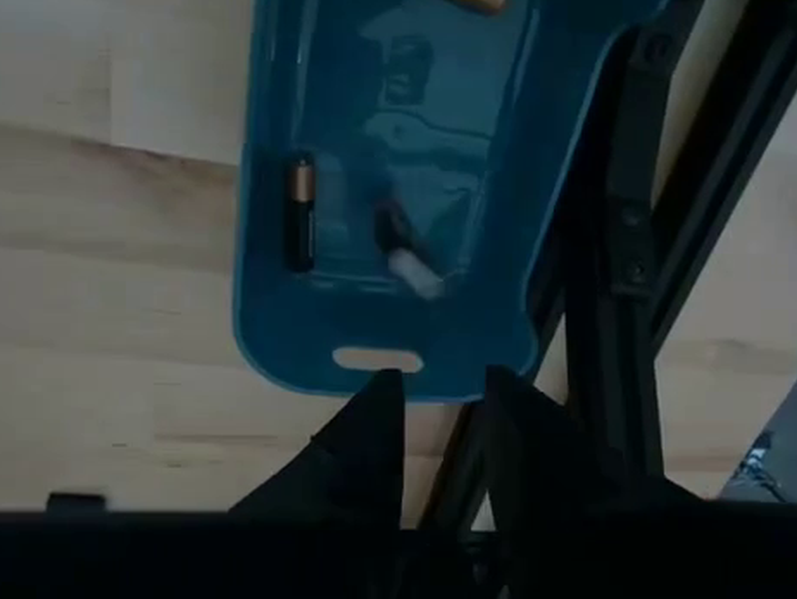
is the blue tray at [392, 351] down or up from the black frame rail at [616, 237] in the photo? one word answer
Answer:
Down
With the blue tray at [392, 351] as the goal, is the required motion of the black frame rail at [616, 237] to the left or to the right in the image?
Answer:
Left
